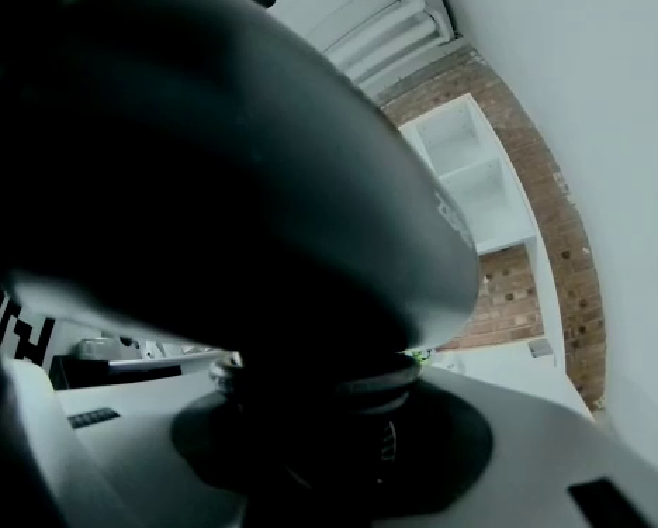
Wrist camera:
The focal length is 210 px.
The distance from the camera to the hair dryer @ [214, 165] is 39 millimeters.
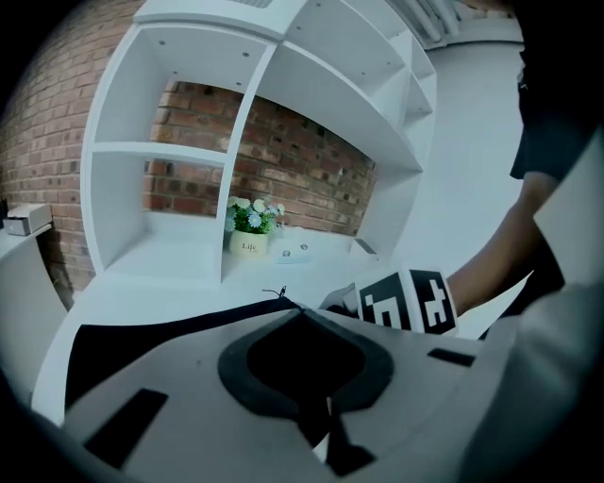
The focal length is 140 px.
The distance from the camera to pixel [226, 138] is 392 millimeters.
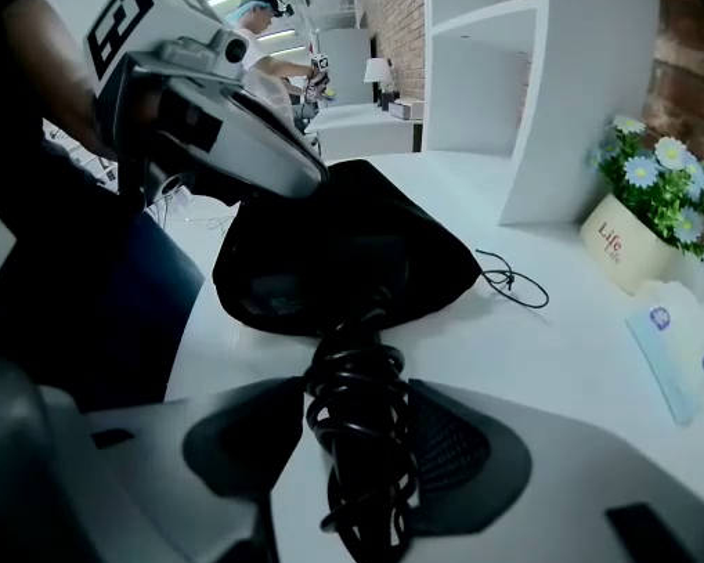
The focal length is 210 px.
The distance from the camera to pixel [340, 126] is 845 millimeters.
